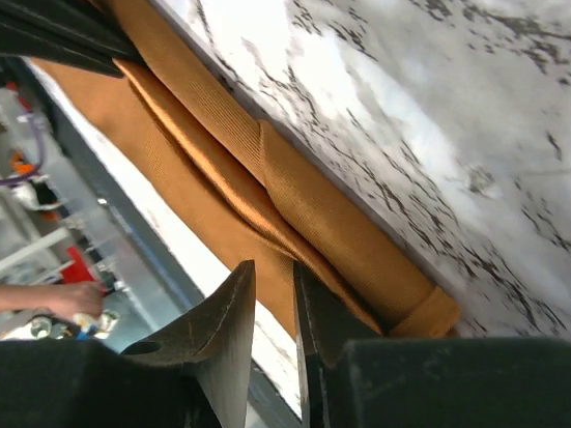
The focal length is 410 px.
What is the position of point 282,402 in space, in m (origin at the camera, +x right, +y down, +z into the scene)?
(-0.003, 0.155, 0.332)

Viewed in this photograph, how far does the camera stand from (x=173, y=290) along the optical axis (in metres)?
0.412

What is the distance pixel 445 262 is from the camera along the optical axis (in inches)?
3.90

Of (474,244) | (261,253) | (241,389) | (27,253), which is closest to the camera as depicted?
(474,244)

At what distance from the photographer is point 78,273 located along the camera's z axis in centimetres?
107.1

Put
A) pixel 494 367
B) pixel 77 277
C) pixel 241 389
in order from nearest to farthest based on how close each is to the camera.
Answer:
pixel 494 367
pixel 241 389
pixel 77 277

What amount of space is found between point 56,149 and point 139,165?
38.0cm

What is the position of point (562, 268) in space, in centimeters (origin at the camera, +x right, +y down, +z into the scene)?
(5.3, 1.0, 7.6)

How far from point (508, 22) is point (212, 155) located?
0.314 feet

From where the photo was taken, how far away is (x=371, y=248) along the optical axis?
109 mm

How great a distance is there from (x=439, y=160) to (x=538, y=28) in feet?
0.100

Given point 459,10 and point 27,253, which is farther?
point 27,253

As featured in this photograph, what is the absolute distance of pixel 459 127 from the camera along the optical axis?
7.6 centimetres

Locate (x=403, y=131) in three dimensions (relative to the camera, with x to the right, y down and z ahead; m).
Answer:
(0.025, -0.018, 0.087)

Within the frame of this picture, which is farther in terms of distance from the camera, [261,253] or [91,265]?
[91,265]

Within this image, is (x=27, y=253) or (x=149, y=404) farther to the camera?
(x=27, y=253)

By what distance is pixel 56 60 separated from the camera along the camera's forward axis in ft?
0.429

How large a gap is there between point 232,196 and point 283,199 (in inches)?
0.97

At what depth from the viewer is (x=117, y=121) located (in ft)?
0.641

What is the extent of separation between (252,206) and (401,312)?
5.5cm

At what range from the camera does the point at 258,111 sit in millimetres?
125

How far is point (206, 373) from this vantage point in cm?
7.4
